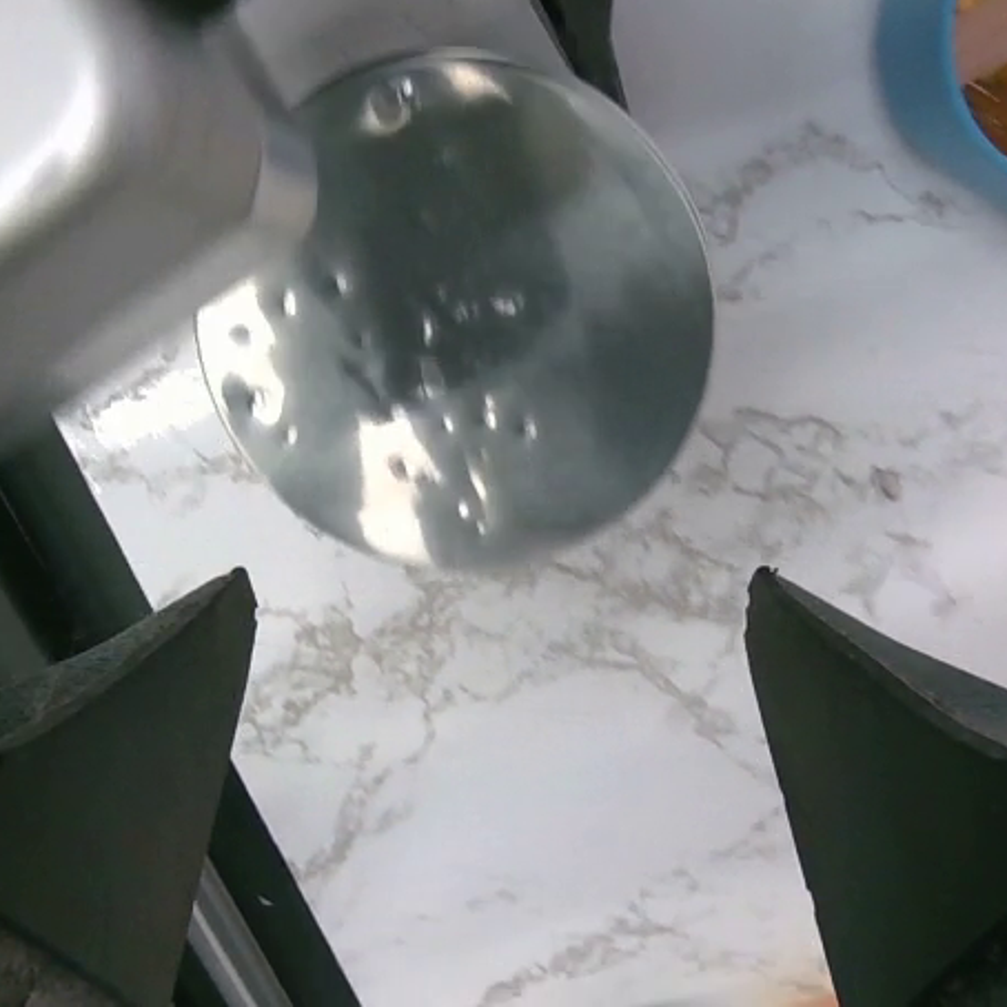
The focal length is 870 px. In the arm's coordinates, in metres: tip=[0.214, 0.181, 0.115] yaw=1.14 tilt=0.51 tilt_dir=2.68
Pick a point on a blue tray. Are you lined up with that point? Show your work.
Blue tray: pixel (923, 76)
Spot straight below the gripper: (497, 581)
Gap right in the image ~ 0.095 m
Gap up in the image ~ 0.088 m
Image right, in the arm's axes = (cos(yaw), sin(yaw)) = (cos(1.14), sin(1.14)) = (0.418, 0.909)
Image up, in the arm's axes = (-sin(yaw), cos(yaw)) = (-0.909, 0.418)
Move = gap right * image right + gap up * image up = 0.095 * (0.418, 0.909) + 0.088 * (-0.909, 0.418) = (-0.040, 0.123) m
Target = tip + move = (0.214, 0.181) + (-0.040, 0.123) = (0.174, 0.304) m
Distance to move = sqrt((-0.040)**2 + 0.123**2) = 0.129 m
Lined up (within 0.02 m)? 0.129 >= 0.02, so no
